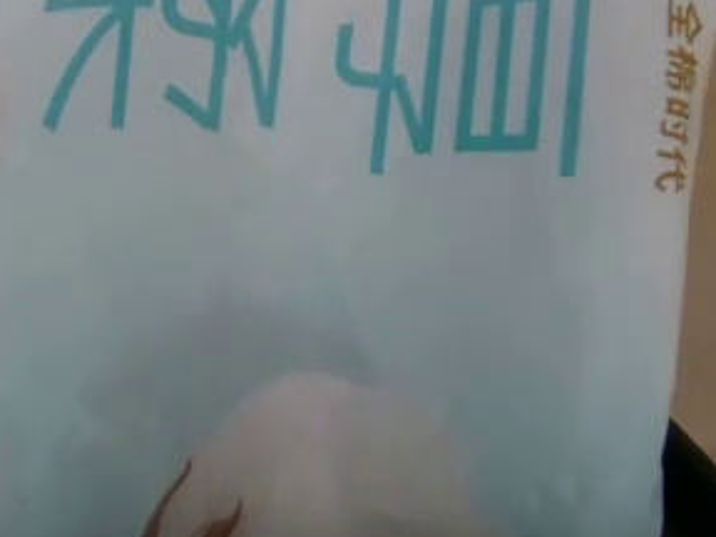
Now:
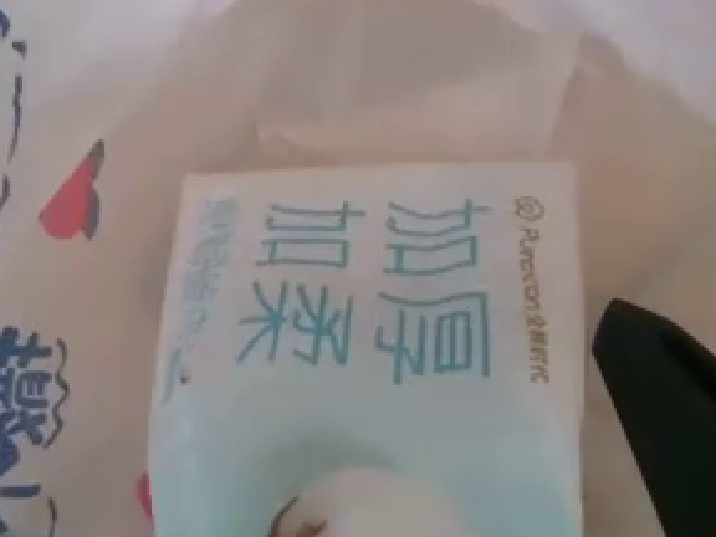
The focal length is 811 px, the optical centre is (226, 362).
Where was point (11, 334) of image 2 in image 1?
out of view
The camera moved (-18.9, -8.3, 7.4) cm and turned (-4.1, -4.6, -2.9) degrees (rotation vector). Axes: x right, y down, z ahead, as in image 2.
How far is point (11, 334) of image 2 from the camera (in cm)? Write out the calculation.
Match in image 1: out of view, so can't triangulate
Estimated depth ≈ 23.9 cm
